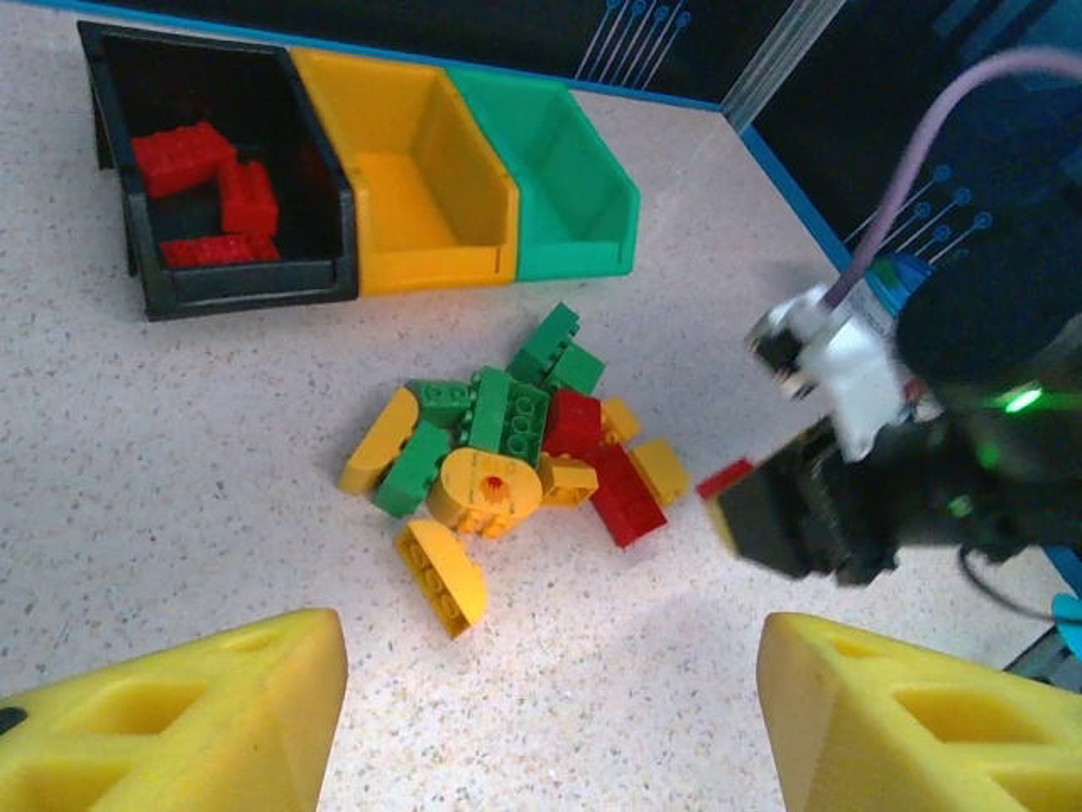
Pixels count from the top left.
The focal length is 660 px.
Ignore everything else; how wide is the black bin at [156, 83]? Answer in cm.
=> 12.0 centimetres
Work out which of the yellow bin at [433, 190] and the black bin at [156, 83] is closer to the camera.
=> the black bin
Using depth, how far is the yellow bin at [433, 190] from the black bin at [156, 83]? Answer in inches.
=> 7.9 inches
